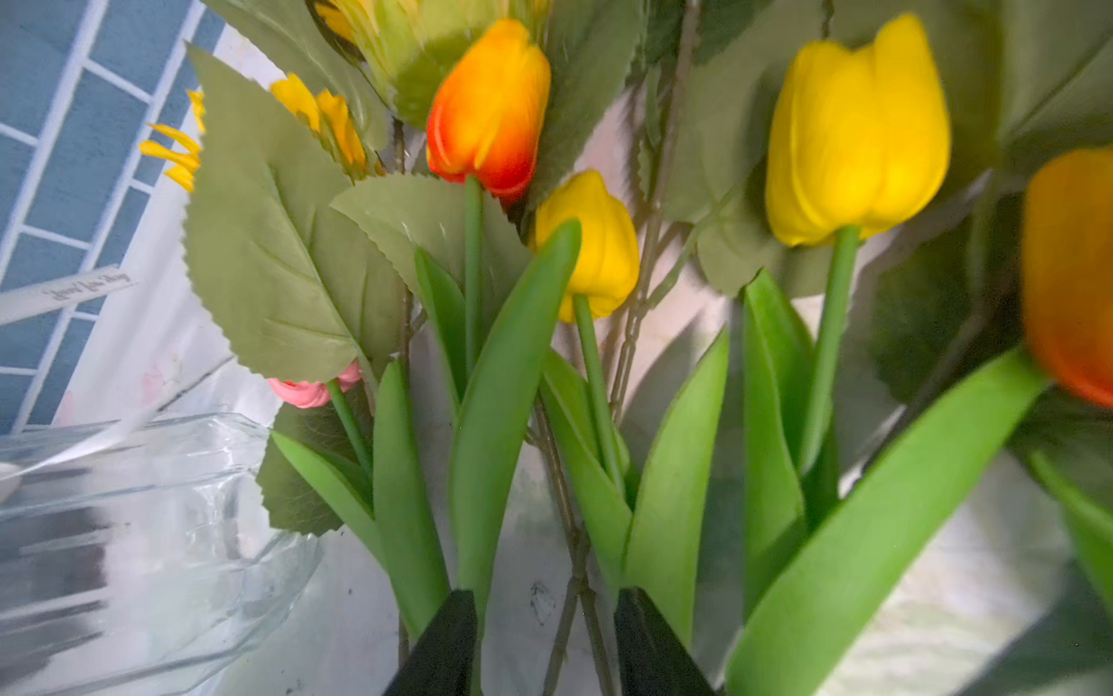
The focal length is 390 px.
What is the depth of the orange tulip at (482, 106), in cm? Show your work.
Actual size ≈ 2.9 cm
Edge pixels: (434, 98), (543, 118)
Apparent size = √((543 − 434)² + (118 − 98)²) = 111 px
Depth = focal length × actual size ÷ apparent size = 390 × 2.9 ÷ 111 = 10.2 cm
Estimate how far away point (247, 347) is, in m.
0.12
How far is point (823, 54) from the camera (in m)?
0.09
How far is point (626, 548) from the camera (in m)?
0.10
